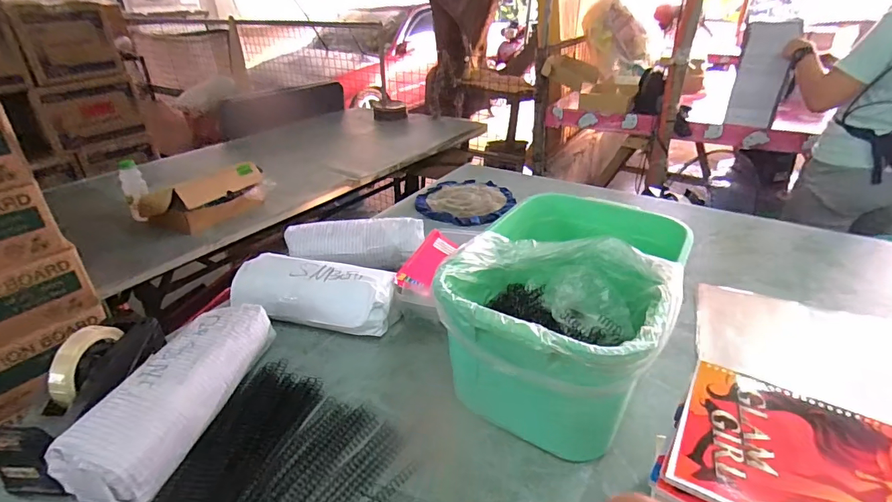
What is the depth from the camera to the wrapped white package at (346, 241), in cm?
83.6
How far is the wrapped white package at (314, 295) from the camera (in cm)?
72.2
